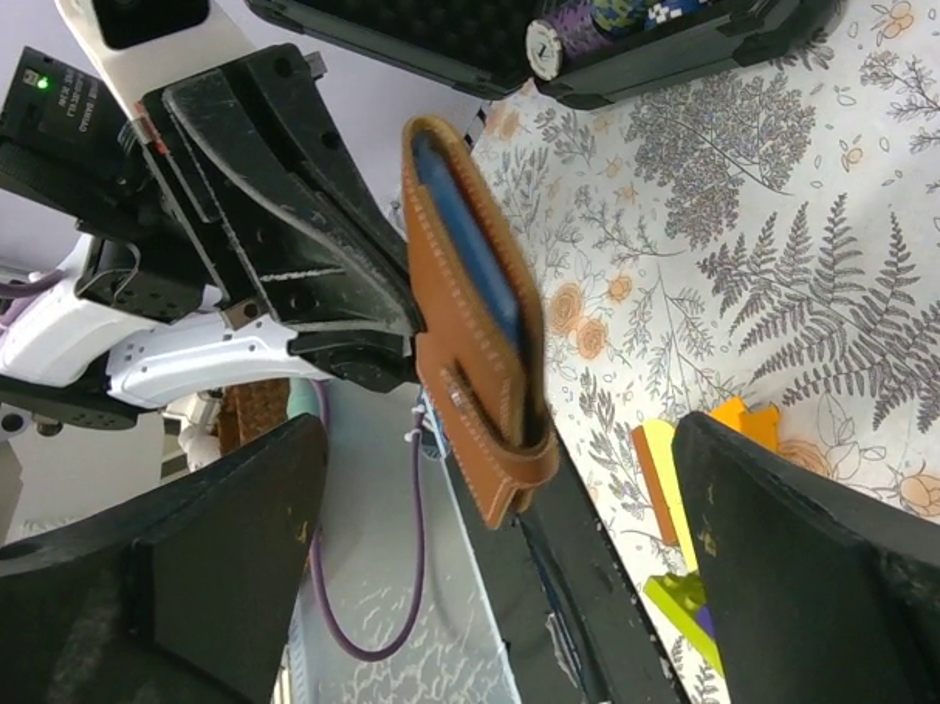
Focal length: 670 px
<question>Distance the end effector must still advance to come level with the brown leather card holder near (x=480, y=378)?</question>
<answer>2.1 cm in the pointing direction.</answer>
